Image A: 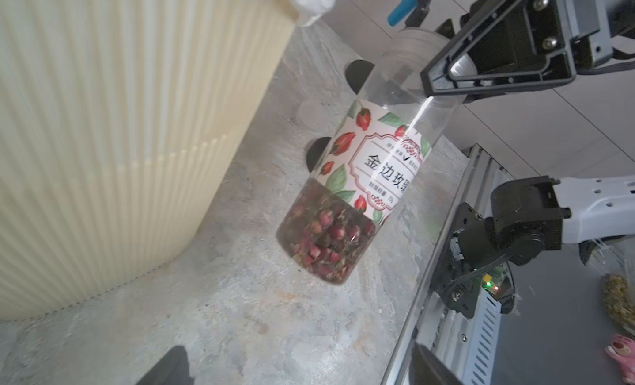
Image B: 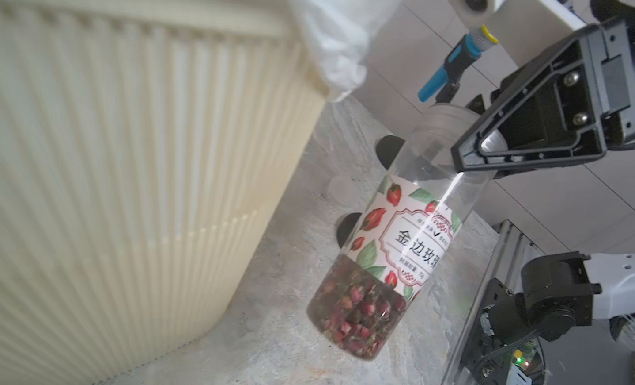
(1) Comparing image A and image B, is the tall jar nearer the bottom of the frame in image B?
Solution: Yes.
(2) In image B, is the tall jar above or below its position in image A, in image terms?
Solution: Below.
